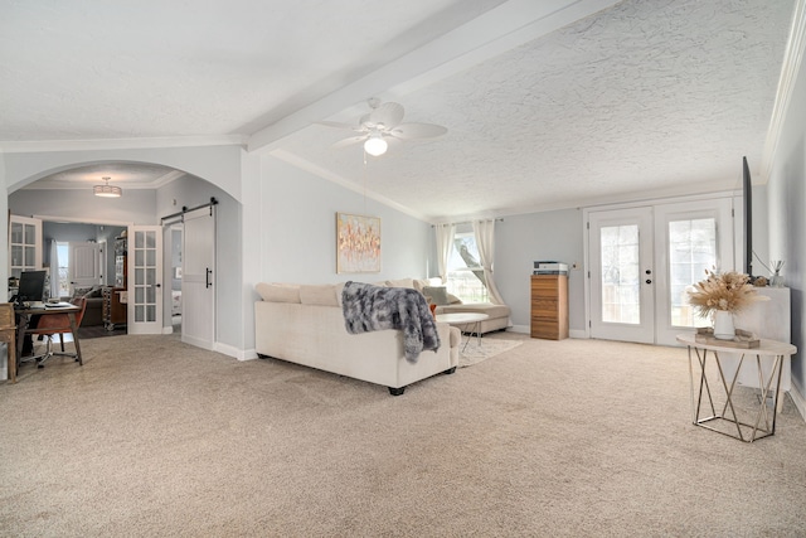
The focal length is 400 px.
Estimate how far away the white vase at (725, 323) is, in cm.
253.7
